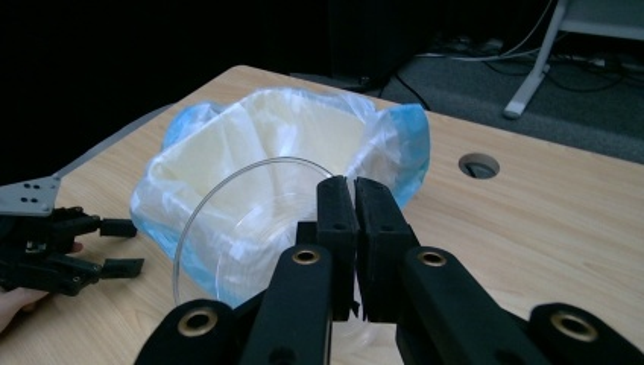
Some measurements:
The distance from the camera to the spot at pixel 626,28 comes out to 135 cm.
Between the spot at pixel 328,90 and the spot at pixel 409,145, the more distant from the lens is the spot at pixel 328,90.
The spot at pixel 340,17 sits 147 cm from the camera.
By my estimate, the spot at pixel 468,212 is 38 cm from the camera.
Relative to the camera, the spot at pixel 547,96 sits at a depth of 155 cm.
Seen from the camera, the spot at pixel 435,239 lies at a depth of 36 cm.
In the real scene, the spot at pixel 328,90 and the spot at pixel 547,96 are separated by 143 cm, point to point.
